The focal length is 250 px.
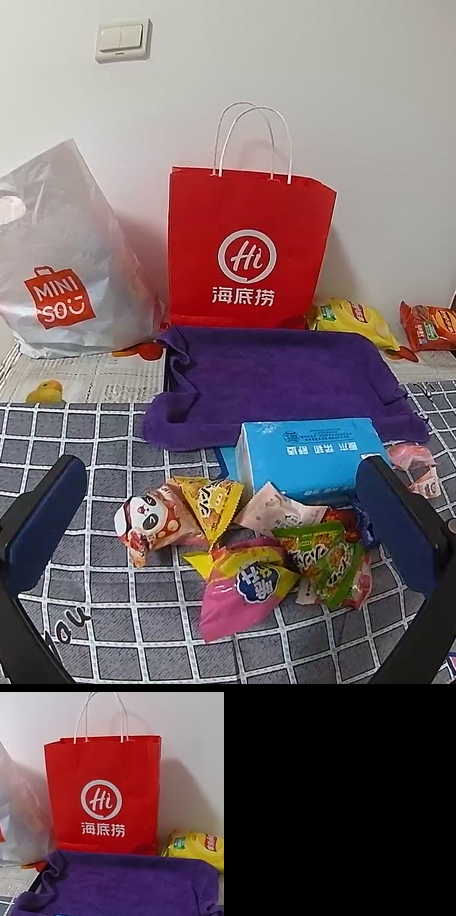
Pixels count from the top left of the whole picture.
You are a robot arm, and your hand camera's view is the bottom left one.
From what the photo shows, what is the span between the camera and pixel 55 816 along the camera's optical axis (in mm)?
543

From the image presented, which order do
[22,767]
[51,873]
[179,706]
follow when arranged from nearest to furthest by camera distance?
[51,873] < [179,706] < [22,767]

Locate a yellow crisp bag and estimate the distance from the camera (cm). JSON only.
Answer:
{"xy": [204, 850], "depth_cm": 52.1}

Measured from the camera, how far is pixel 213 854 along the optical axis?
51.1cm

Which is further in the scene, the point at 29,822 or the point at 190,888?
the point at 29,822

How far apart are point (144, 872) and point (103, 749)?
10.23 inches

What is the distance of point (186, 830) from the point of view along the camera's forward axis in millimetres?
599

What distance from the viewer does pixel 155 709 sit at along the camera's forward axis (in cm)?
54.5

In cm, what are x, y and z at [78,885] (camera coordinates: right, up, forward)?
(-6.9, -16.0, 48.5)

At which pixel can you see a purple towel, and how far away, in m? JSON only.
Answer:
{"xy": [128, 891], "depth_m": 0.461}

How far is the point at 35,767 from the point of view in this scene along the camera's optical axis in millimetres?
637

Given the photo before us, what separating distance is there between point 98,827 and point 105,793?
0.252 feet

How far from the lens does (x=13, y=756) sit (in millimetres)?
638

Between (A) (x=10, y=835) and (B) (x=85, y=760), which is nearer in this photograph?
(B) (x=85, y=760)

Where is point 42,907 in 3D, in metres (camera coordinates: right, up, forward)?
(-0.133, -0.180, 0.425)

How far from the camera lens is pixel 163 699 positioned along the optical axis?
0.53 m

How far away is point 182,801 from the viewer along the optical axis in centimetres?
59.9

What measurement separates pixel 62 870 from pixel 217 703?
50.5 centimetres

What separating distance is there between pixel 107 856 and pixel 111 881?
0.06m
